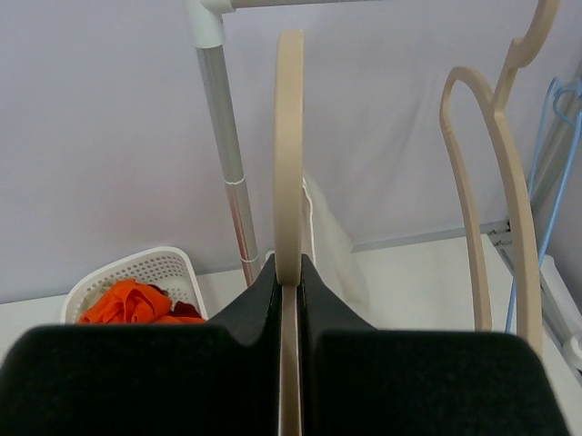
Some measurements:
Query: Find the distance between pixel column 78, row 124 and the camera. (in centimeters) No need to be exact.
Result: Roughly 50 cm.
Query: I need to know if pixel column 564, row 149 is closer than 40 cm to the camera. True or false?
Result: False.
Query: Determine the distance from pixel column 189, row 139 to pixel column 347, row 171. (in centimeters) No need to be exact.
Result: Roughly 27 cm.
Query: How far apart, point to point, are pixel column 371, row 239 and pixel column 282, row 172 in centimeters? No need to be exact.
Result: Roughly 68 cm.
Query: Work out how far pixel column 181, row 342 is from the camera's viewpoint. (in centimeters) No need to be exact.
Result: Roughly 3 cm.
